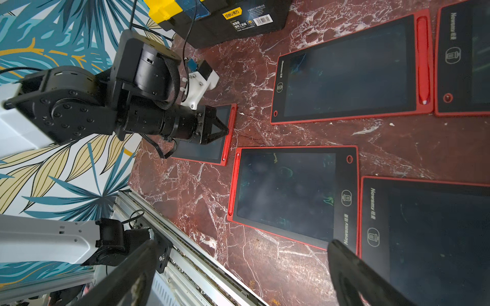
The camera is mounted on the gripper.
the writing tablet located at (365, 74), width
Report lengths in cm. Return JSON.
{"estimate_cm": 14.1}
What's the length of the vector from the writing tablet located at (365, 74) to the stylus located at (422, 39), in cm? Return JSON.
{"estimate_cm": 7.1}
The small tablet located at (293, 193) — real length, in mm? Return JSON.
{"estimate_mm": 221}
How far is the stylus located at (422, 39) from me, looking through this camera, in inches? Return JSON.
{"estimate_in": 9.2}
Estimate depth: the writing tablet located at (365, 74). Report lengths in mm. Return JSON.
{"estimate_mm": 264}
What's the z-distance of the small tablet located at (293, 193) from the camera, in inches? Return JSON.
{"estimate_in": 11.3}
